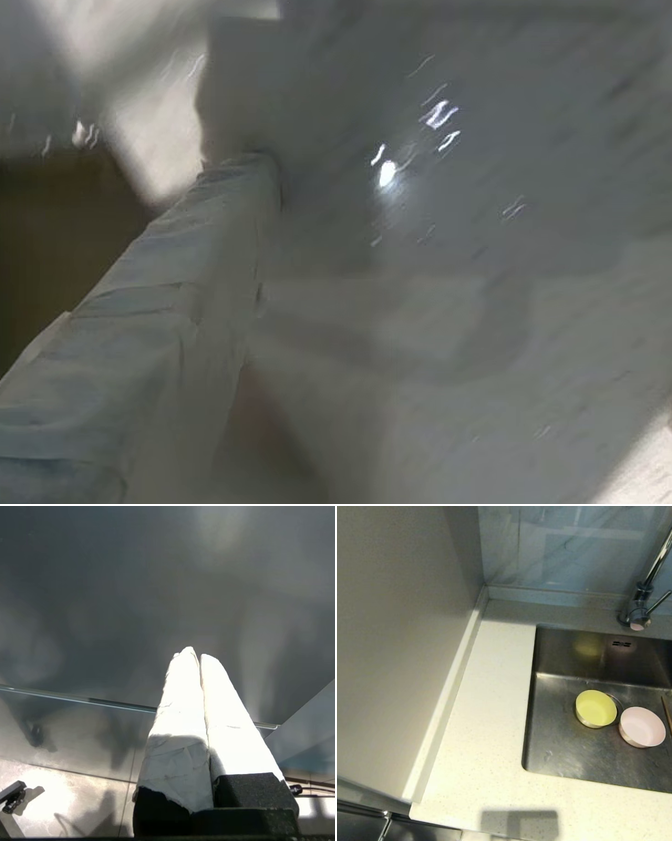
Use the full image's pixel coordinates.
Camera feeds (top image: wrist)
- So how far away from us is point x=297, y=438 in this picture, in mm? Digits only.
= 180
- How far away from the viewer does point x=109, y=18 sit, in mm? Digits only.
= 112
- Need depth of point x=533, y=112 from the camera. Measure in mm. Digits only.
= 110
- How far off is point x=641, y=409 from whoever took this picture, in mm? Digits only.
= 156
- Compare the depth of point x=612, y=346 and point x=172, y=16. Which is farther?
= point x=612, y=346
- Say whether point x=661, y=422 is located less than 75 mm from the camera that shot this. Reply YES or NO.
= NO.
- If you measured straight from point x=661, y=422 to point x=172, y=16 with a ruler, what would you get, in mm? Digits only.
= 134
